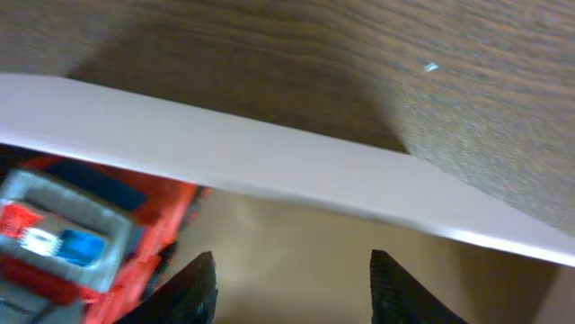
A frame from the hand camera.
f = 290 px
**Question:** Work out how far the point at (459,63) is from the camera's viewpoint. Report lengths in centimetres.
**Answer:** It's about 14.6 centimetres away.

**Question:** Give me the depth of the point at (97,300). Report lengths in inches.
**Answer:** Estimated at 3.8 inches.

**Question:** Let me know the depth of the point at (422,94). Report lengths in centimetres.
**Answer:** The depth is 15.0 centimetres.

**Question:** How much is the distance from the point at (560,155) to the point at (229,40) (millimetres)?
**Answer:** About 188 millimetres apart.

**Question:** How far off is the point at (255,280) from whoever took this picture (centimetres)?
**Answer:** Its depth is about 17.2 centimetres.

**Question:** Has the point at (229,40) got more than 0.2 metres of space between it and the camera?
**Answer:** No.

